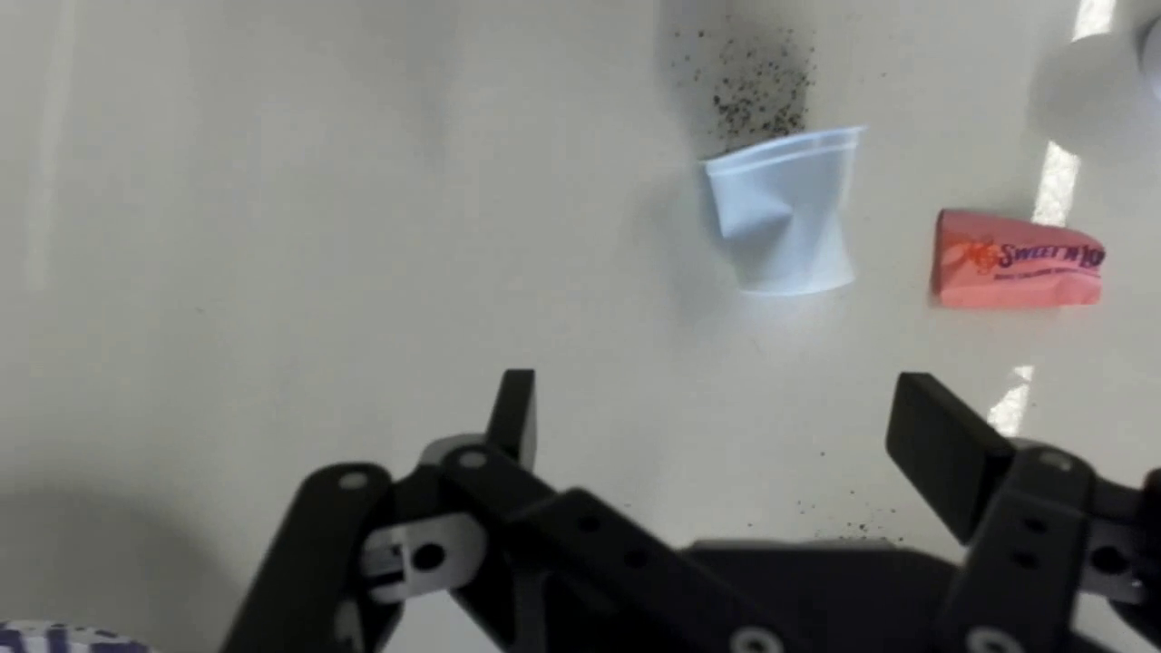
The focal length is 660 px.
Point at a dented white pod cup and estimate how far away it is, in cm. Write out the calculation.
Pixel: (789, 218)
Edges: (779, 138), (799, 293)
Size in pixels = sqrt((799 - 779)^2 + (293 - 138)^2) = 156 px
True size ≈ 5.2 cm
Distance from the camera = focal length * true size / size in pixels = 660 * 5.2 / 156 = 22.0 cm
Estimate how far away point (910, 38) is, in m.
0.23
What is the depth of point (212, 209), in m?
0.24
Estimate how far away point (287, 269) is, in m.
0.24
